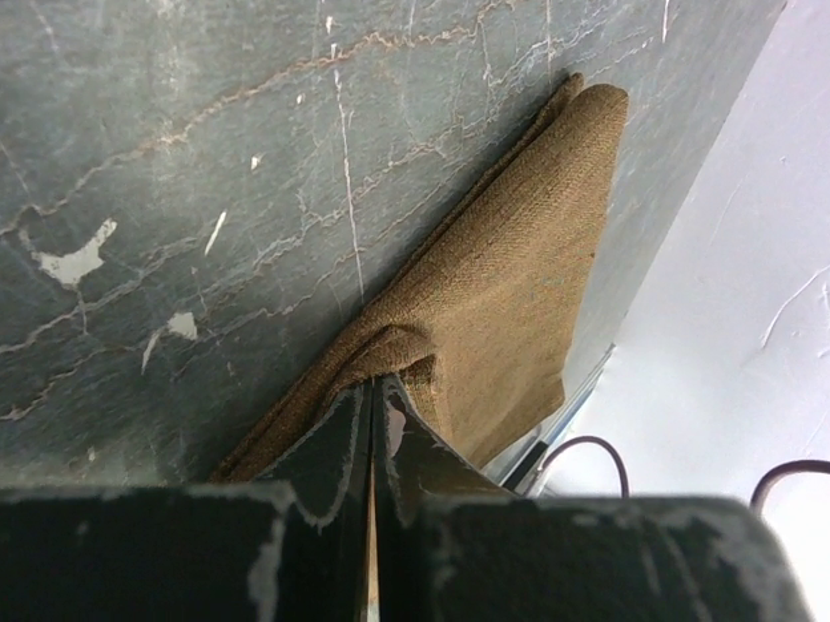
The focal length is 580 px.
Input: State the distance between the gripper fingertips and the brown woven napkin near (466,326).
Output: I'd put it at 4.6 centimeters.
